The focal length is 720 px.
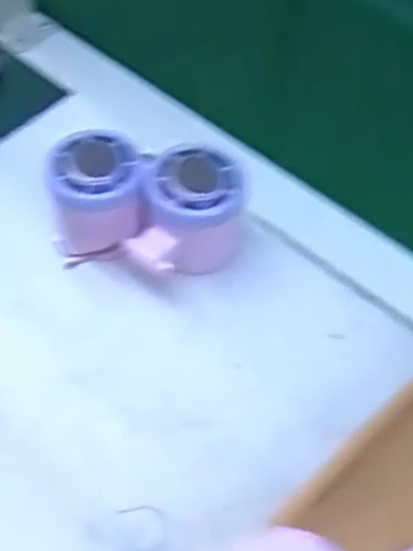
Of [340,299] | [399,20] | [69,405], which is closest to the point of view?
[69,405]

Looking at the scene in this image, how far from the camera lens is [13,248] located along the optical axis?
0.433 meters

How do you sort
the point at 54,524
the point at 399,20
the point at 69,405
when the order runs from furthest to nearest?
the point at 399,20 > the point at 69,405 > the point at 54,524

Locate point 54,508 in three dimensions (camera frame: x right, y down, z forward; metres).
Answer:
(-0.076, 0.116, 0.345)

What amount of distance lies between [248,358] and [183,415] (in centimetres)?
5.1

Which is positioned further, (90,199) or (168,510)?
(90,199)

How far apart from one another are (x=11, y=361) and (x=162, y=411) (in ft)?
0.294

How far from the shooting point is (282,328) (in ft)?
1.358

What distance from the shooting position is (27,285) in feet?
1.374

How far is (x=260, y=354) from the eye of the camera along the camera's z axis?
1.327 feet

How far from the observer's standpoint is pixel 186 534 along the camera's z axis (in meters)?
0.344

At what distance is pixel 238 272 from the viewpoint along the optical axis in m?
0.429

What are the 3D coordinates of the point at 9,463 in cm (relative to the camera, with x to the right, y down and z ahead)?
(-10.2, 9.7, 36.0)

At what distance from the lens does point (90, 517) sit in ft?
1.117

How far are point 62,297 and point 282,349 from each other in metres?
0.130

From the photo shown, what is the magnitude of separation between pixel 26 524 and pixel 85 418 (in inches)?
2.48

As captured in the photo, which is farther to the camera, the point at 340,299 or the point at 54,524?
the point at 340,299

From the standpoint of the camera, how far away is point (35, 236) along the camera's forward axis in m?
0.435

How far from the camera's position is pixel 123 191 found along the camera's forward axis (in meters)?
0.394

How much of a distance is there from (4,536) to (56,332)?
115 mm

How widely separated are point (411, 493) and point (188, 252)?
6.96 inches

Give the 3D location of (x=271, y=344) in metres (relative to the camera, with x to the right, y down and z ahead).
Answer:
(0.037, 0.040, 0.408)

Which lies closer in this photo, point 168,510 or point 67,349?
point 168,510
